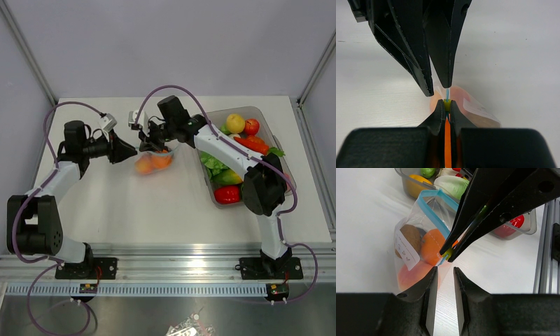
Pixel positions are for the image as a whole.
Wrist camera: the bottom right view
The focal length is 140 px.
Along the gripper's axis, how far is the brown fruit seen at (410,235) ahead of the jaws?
9 cm
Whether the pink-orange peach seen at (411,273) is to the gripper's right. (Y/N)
N
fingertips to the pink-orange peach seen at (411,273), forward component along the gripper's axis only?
4 cm
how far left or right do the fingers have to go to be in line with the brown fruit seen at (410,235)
6 cm to the left
